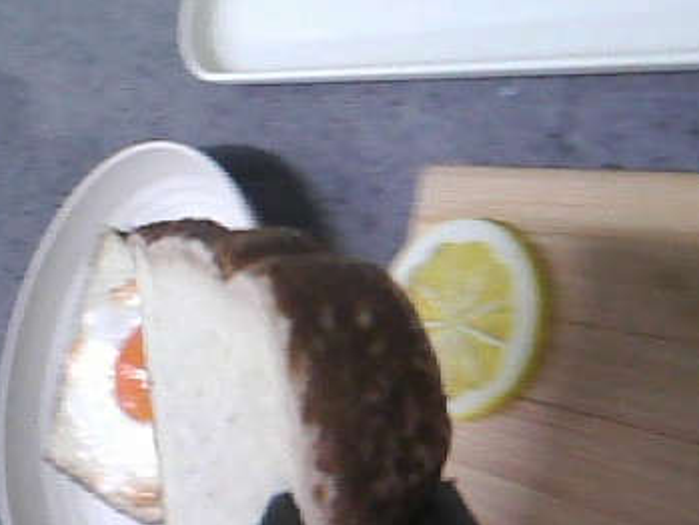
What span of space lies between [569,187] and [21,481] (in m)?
0.30

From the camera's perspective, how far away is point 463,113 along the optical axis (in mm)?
331

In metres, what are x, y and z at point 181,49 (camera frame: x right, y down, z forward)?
(-0.080, -0.101, 0.473)

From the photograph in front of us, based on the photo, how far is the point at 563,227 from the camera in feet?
0.88

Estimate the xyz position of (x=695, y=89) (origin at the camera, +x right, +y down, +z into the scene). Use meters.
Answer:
(0.094, -0.047, 0.269)

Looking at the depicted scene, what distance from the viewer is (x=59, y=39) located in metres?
0.57

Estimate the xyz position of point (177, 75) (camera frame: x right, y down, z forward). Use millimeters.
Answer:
(-81, -88, 471)

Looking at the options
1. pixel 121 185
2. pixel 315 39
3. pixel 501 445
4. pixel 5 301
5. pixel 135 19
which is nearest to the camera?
pixel 501 445

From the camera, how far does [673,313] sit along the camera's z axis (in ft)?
0.79

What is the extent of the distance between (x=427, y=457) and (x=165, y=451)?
8.8 centimetres

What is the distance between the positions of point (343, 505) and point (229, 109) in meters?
0.35

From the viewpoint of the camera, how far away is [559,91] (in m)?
0.30

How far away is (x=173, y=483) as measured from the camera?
175mm

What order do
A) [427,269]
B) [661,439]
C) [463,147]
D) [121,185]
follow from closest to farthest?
[661,439] → [427,269] → [463,147] → [121,185]

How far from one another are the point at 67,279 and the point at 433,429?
0.40 m

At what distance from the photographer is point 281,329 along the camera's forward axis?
0.10 meters

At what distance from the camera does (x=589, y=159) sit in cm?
28.9

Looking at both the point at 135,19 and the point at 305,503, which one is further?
the point at 135,19

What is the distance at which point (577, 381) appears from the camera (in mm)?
256

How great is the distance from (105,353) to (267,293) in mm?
321

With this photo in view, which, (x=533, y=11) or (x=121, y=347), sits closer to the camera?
(x=533, y=11)

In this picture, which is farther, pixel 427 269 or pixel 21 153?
pixel 21 153

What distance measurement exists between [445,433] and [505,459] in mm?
168
